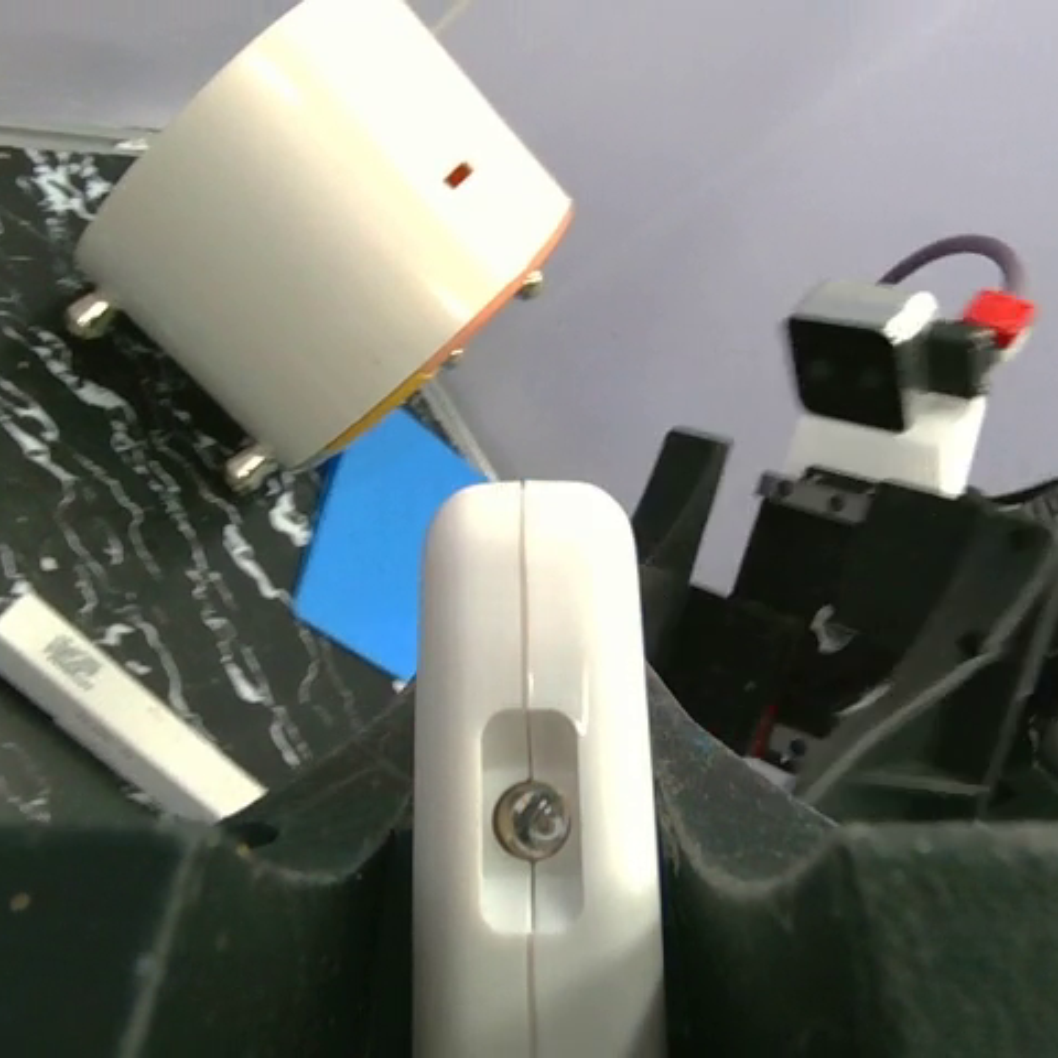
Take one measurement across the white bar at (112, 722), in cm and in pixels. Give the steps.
Real size ≈ 3.6 cm
Endpoints: (90, 749), (142, 687)
Size in pixels = √((142 − 90)² + (749 − 687)²) = 81 px
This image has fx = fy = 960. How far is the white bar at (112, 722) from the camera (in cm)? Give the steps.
Distance = focal length × real size ÷ size in pixels = 960 × 3.6 ÷ 81 = 42.7 cm
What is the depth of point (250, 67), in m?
0.45
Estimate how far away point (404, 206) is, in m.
0.48
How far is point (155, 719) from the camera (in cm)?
45.5
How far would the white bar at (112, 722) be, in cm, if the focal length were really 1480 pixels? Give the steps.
Distance = focal length × real size ÷ size in pixels = 1480 × 3.6 ÷ 81 = 65.8 cm
